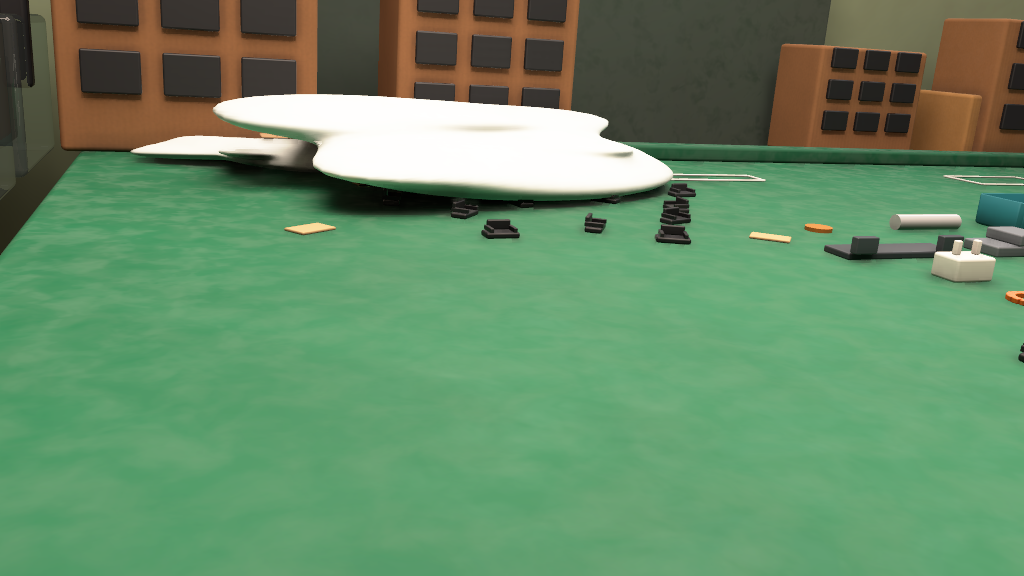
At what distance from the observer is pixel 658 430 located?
1.948 feet

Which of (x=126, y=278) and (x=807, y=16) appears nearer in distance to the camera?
(x=126, y=278)

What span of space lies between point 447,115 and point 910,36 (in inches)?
75.41

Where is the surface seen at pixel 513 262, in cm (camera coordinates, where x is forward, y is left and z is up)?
(101.4, -0.2, 2.9)

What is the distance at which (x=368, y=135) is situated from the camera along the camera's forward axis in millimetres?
1341

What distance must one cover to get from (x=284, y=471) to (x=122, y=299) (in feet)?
1.211

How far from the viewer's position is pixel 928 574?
1.465 feet

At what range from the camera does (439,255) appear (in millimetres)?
1023

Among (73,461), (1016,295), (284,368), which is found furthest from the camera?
(1016,295)

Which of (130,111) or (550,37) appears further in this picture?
(550,37)

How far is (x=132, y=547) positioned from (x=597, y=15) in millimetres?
2065

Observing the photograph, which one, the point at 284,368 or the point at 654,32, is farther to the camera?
the point at 654,32

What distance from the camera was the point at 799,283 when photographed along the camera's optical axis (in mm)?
1006

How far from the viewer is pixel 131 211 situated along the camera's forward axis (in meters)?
1.142

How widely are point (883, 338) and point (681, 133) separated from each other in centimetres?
169.6

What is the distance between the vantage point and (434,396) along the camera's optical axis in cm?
62.5

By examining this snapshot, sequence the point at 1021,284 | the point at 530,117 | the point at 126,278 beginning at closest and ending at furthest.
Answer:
1. the point at 126,278
2. the point at 1021,284
3. the point at 530,117

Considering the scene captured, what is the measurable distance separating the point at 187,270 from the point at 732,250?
26.16 inches

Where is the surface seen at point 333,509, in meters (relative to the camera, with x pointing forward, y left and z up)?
(0.470, 0.094, -0.117)

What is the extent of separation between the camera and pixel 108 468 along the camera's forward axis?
19.53 inches

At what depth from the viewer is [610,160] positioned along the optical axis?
1494 mm

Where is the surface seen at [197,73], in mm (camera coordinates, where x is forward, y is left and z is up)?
(1610, 569, 388)

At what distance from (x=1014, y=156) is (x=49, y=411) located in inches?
97.19
